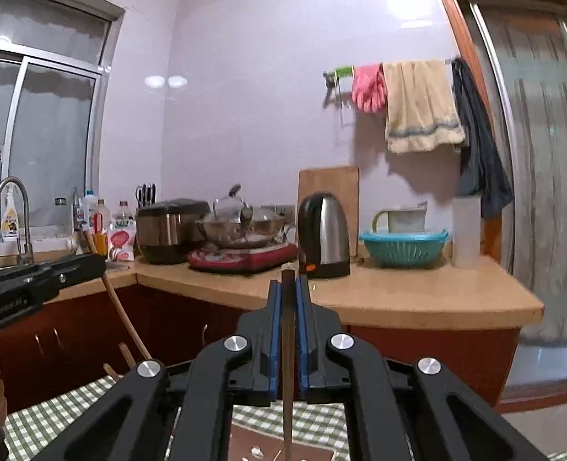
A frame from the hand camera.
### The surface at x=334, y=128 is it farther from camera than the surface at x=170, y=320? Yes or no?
Yes.

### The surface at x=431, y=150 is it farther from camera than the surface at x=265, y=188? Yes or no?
No.

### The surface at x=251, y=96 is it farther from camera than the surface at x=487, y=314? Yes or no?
Yes.

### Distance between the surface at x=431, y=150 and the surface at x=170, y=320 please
The real-world distance between the surface at x=431, y=150 and the surface at x=170, y=320 is approximately 1105 mm.

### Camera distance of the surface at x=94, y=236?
From the lens, the surface at x=94, y=236 is about 1081 mm away.

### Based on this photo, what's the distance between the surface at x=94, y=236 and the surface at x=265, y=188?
As the crow flies, the surface at x=94, y=236 to the surface at x=265, y=188 is 841 mm.

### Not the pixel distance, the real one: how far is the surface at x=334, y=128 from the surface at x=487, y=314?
distance from the surface at x=334, y=128 to the surface at x=487, y=314 is roughly 932 mm

